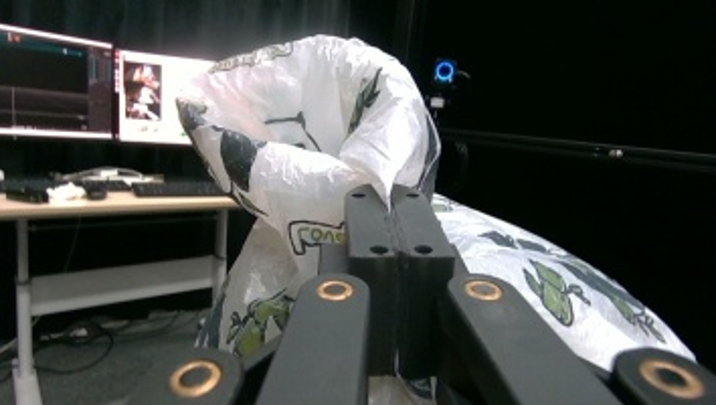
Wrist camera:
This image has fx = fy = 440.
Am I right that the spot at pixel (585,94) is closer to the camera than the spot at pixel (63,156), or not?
yes
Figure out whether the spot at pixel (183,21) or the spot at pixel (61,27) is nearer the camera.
spot at pixel (61,27)
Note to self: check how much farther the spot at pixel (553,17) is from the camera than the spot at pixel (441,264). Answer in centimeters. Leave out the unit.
110
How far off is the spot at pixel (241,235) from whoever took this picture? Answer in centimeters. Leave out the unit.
221
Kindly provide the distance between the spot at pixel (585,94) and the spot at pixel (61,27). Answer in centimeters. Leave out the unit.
180
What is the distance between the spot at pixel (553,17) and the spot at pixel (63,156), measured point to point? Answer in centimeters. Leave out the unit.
174
